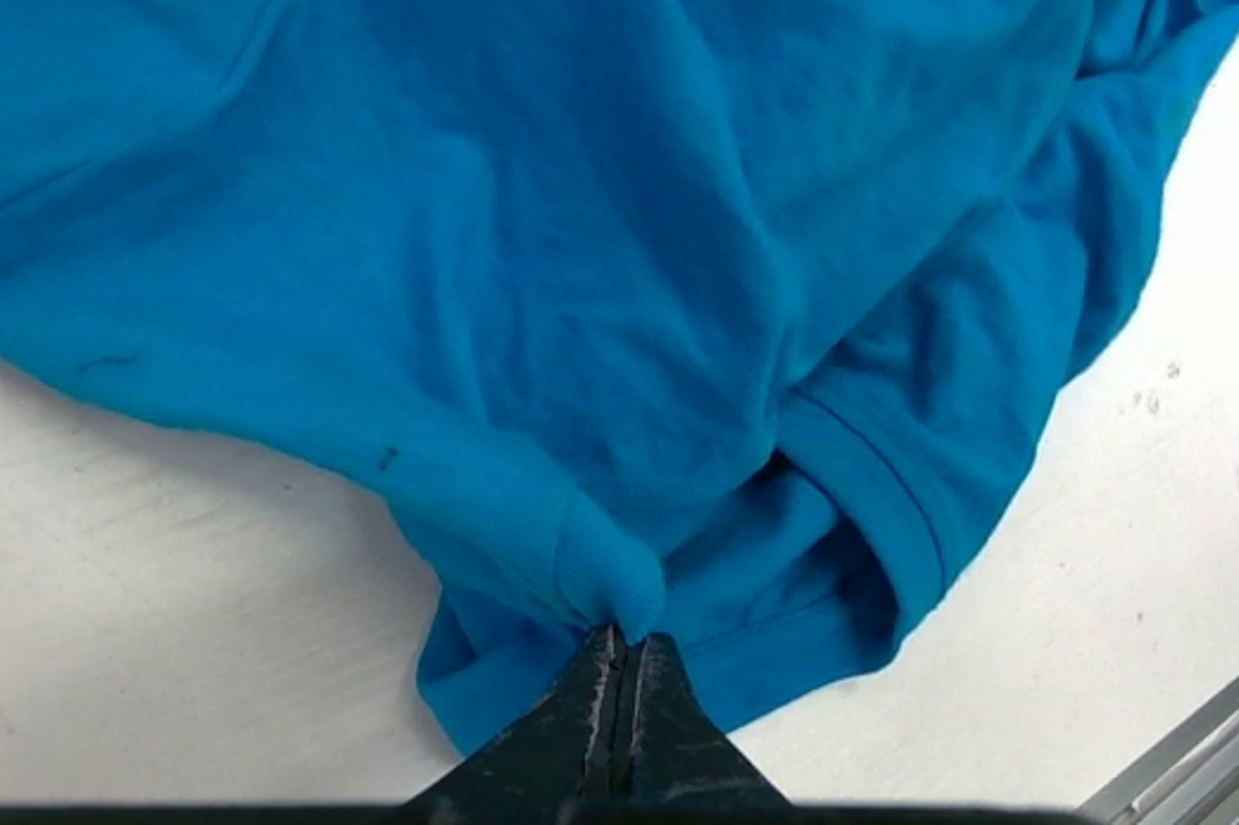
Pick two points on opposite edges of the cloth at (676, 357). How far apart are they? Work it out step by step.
Actual size ≈ 24.4 cm
Opposite edges: (5, 357), (1092, 357)
Size in the image = 1092 - 5 = 1087 px
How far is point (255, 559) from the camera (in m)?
0.182
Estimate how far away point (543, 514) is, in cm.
16.1
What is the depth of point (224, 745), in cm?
17.9
